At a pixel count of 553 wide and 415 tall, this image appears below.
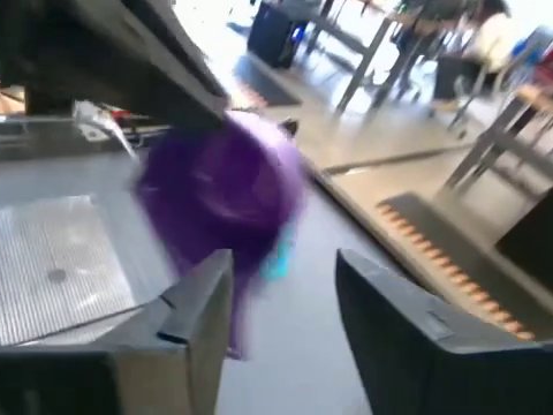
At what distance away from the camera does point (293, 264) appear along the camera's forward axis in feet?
1.582

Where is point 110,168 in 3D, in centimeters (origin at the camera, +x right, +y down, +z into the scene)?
(-22.1, -5.1, 48.6)

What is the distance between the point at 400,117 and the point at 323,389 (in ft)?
12.339

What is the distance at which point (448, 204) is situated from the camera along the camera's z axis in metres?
2.695

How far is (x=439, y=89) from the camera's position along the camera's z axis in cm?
392.9

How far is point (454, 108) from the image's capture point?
397.7 centimetres

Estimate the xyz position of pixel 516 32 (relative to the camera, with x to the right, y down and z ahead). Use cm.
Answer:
(221.6, -161.3, 355.4)

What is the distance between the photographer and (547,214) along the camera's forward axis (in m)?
2.185

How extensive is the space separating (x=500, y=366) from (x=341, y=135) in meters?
3.004

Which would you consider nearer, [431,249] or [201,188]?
[201,188]

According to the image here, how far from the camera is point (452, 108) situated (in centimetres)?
398.4

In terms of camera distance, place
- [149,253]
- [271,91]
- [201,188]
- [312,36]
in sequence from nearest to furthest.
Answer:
[201,188] → [149,253] → [271,91] → [312,36]

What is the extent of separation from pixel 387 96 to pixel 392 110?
0.693ft

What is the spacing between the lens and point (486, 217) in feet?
9.005

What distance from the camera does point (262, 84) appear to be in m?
3.134

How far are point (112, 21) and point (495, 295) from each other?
7.730ft

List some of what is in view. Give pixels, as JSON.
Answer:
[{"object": "clear basket", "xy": [28, 259]}]

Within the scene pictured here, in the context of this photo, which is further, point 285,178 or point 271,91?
point 271,91
